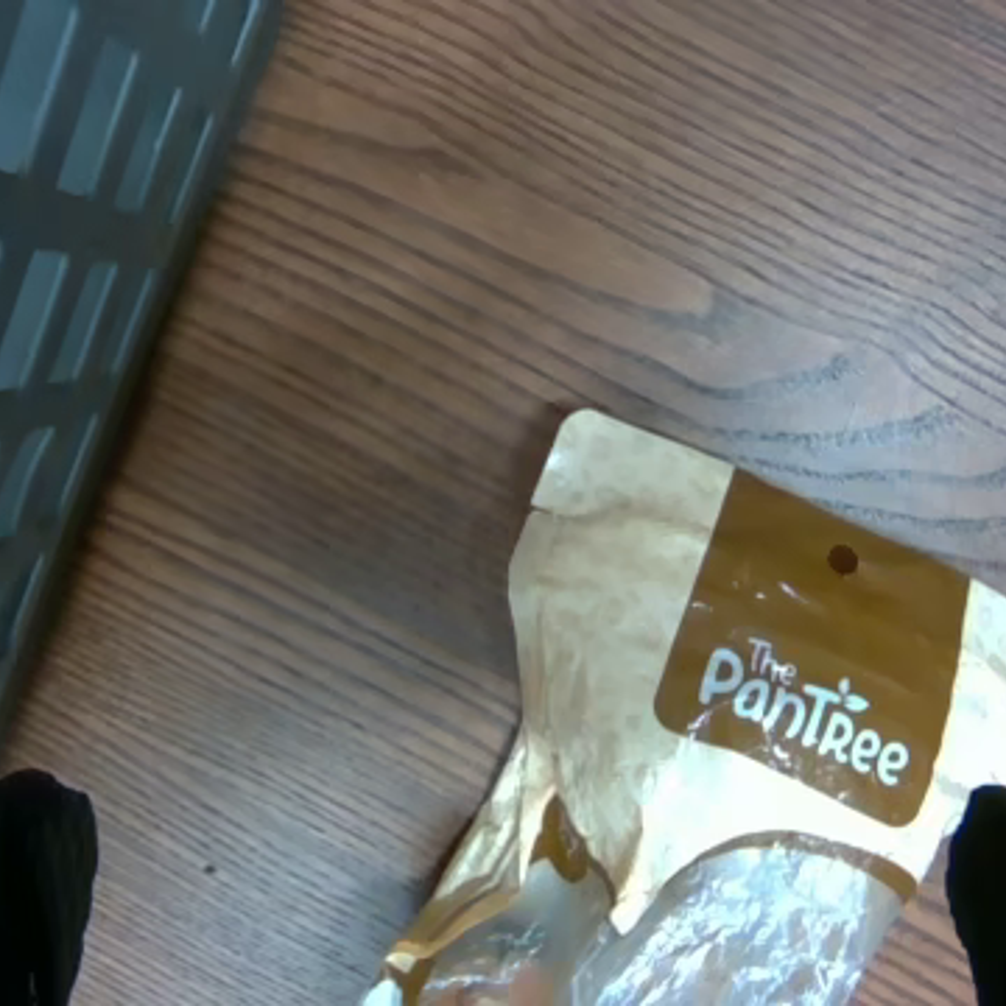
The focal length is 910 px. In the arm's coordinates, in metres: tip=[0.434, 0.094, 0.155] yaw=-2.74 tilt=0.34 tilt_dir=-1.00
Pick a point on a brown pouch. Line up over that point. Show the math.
Brown pouch: pixel (783, 683)
Going straight down, the gripper lands at: (537, 584)
Gap right in the image ≈ 0.057 m
Gap up in the image ≈ -0.020 m
Image right, in the arm's axes = (cos(yaw), sin(yaw)) = (cos(-2.74), sin(-2.74)) = (-0.920, -0.391)
Image up, in the arm's axes = (-sin(yaw), cos(yaw)) = (0.391, -0.920)
Move = gap right × image right + gap up × image up = 0.057 × (-0.920, -0.391) + (-0.020) × (0.391, -0.920) = (-0.060, -0.004) m
Target = tip + move = (0.434, 0.094) + (-0.060, -0.004) = (0.374, 0.090) m
Length of the move = √((-0.060)² + (-0.004)²) = 0.060 m
Lined up before moving (within 0.02 m)? 0.060 ≥ 0.02, so no
